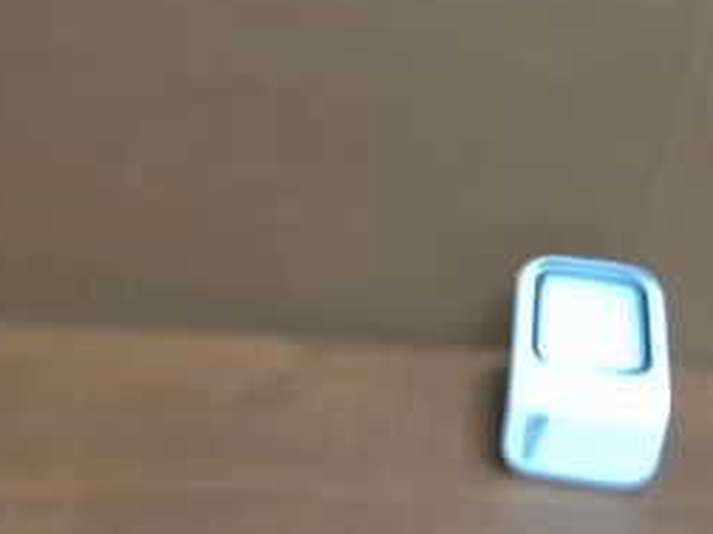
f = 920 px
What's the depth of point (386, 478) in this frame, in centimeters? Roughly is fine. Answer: 53 cm
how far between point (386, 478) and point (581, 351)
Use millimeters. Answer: 137 mm
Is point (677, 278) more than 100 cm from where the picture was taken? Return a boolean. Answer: false
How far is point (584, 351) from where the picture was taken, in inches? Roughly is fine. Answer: 21 in
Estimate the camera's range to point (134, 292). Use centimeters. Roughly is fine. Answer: 69 cm
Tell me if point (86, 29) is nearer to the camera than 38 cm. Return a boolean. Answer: false
